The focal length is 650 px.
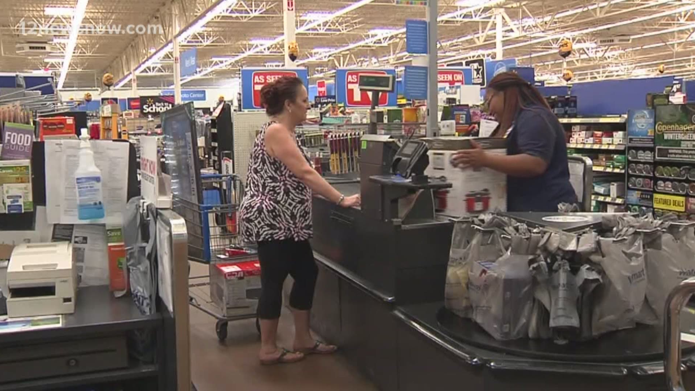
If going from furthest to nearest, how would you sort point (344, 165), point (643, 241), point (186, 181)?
point (344, 165) → point (186, 181) → point (643, 241)

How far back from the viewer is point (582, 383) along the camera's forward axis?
215cm

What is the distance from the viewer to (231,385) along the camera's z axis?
364 cm

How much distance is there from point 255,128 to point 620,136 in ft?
13.3

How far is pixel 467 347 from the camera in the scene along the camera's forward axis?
236 centimetres

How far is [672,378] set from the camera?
162cm

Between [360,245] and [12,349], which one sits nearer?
[12,349]

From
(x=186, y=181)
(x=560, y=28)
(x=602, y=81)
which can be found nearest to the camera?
(x=186, y=181)

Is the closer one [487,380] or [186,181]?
[487,380]

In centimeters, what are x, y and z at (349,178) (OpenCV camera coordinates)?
(2, -13, 479)

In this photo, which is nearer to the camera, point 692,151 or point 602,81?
point 692,151

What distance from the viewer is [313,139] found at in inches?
228

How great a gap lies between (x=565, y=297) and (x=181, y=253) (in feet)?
4.20

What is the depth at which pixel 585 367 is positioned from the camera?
7.07ft

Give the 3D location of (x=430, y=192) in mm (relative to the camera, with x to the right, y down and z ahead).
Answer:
(393, -14, 3076)

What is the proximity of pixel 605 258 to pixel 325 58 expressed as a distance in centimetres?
2690

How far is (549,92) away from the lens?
9.77m

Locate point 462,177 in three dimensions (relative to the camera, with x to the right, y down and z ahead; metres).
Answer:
(0.51, -0.08, 2.90)

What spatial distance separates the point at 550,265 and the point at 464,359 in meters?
0.45

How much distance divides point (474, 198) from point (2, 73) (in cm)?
313

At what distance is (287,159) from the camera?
3.46 meters

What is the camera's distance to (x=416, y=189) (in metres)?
2.75

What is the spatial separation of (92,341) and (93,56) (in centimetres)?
2666
